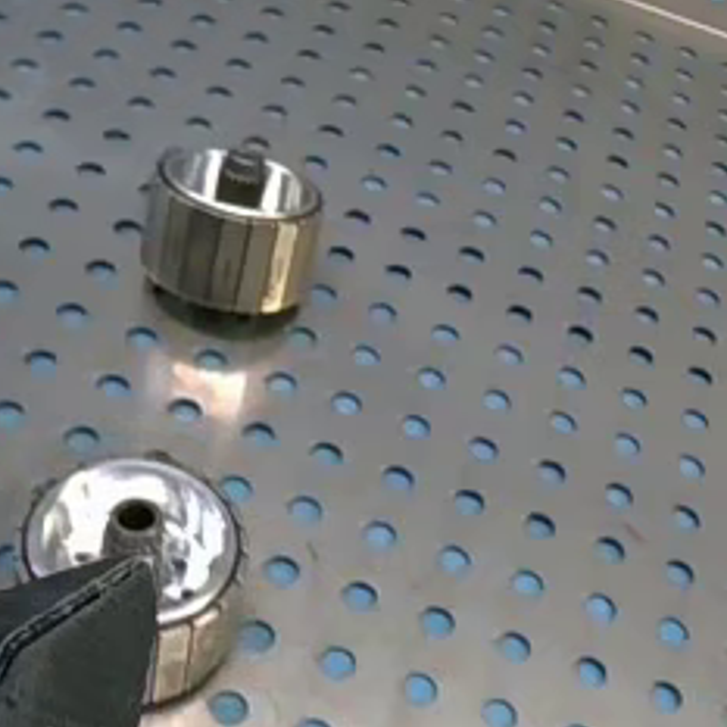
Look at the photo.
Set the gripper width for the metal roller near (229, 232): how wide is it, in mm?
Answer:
34
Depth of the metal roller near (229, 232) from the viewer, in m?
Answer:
0.243
